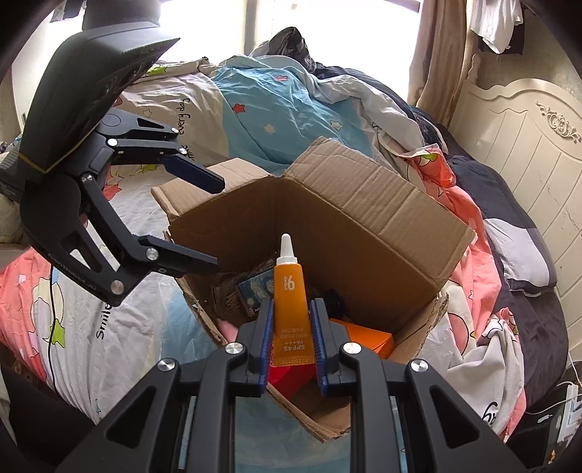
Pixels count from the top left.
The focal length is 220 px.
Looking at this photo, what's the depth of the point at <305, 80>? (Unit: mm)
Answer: It's roughly 479 mm from the lens.
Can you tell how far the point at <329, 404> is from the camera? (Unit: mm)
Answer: Around 226 mm.
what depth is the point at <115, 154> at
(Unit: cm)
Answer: 10.5 cm.
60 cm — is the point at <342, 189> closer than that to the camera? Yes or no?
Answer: yes
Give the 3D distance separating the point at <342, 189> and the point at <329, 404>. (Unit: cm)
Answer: ~26.1 cm
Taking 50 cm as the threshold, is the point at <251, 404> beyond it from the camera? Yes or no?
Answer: no
